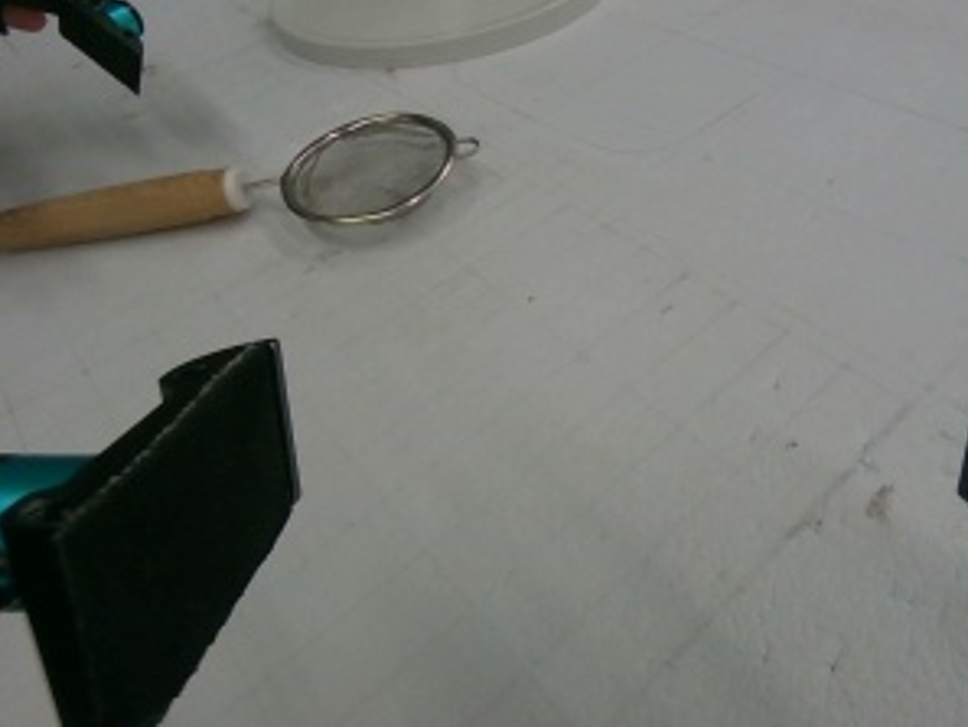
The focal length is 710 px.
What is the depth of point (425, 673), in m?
0.152
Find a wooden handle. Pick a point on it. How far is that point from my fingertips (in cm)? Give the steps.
Where the fingertips would meet: pixel (605, 376), depth: about 11.2 cm
Wooden handle: pixel (161, 203), depth: about 27.4 cm
Ahead = object depth - fingertip depth = 27.4 - 11.2 = 16.2 cm
Right of the fingertips: about -16.0 cm
Down from the fingertips: about -5.8 cm
Straight-line distance = sqrt(ahead^2 + right^2 + down^2) = sqrt(16.2^2 + (-16.0)^2 + (-5.8)^2) = 23.5 cm
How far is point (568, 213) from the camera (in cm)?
25.9
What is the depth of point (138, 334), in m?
0.243
